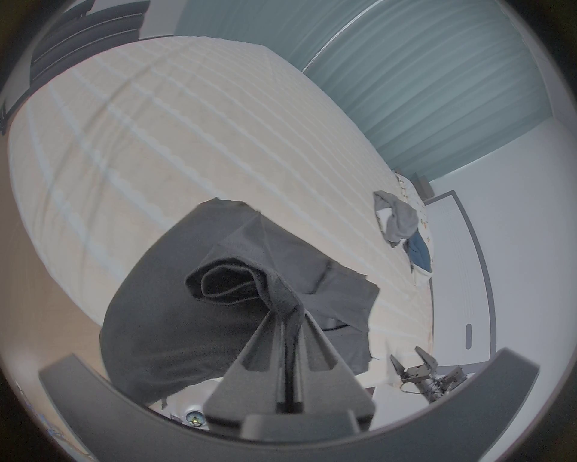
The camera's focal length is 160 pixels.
1. How far is point (377, 288) from where the picture was taken in m?
Depth: 0.358 meters.
2. What distance is point (172, 211) from the camera at in m?
It's 0.163 meters away.
3. Distance of point (183, 115) relative to point (163, 111) in m?
About 0.039 meters apart.
4. Calculate the distance from point (370, 152) to point (377, 288). [m]
Approximately 0.900 meters.
5. i need the depth for point (370, 152)
[m]
Looks like 0.881 meters.
6. If I'm looking through this camera, how far away is point (183, 115) in m?
Roughly 0.208 meters from the viewpoint.
7. Could you estimate how far point (163, 111) is from the camera in m?
I'd say 0.185 meters.
